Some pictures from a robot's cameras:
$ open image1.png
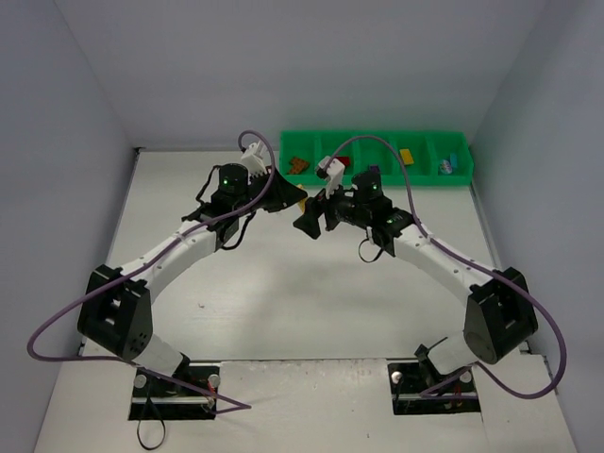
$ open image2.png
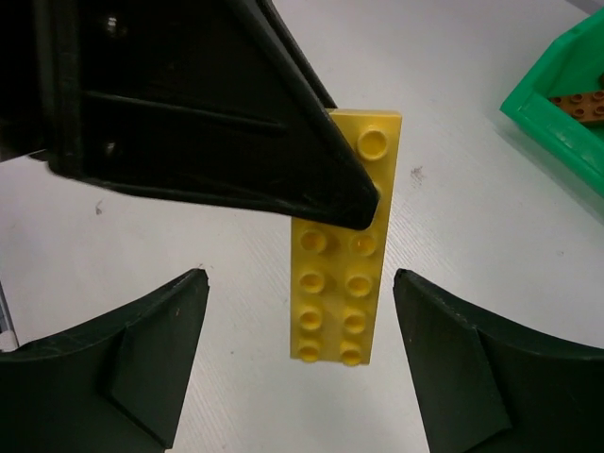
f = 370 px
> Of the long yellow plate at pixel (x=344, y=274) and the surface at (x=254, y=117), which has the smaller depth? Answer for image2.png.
the surface at (x=254, y=117)
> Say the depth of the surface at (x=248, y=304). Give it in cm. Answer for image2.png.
35.5 centimetres
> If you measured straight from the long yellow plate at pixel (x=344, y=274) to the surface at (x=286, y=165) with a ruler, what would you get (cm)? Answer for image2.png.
4.4 centimetres
